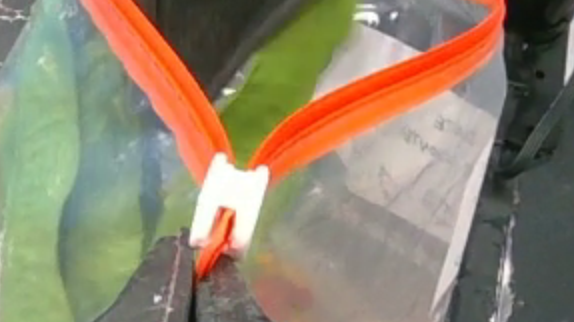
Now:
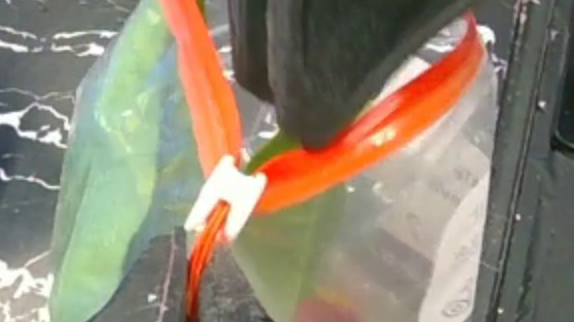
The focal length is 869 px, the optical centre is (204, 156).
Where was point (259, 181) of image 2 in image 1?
moved
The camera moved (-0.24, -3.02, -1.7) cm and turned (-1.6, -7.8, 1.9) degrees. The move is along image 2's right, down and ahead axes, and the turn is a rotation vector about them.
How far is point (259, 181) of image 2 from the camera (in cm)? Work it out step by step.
Match in image 1: it moved, so can't triangulate
Estimated depth ≈ 15.5 cm
